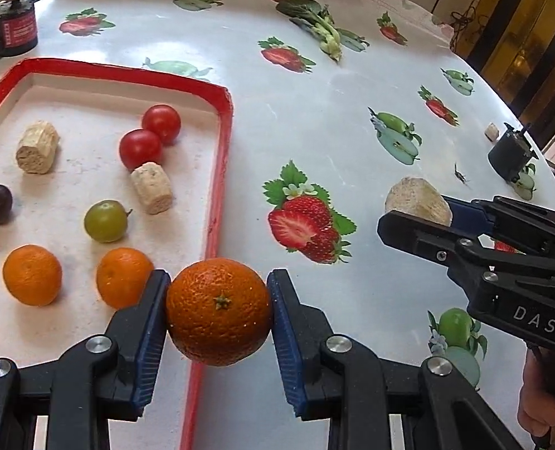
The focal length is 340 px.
**Question:** Could you estimate how far pixel (480, 57) is from the camera in cm? Format: JSON
**Answer:** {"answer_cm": 123.0}

**Question:** Tell me the distance from the viewpoint to pixel (338, 372). [cm] Format: JSON
**Answer:** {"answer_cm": 7.8}

**Question:** What is the depth value of pixel (265, 362) in cm? Format: JSON
**Answer:** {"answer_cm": 19.3}

**Question:** Distance of pixel (291, 438) from the lens in cm? Format: JSON
**Answer:** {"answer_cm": 17.2}

**Question:** How far does pixel (48, 128) lie from the point of view of this shot in cm? Format: JSON
**Answer:** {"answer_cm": 19.9}

**Question:** distance from camera to pixel (309, 207) in cm? Format: JSON
**Answer:** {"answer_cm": 27.2}

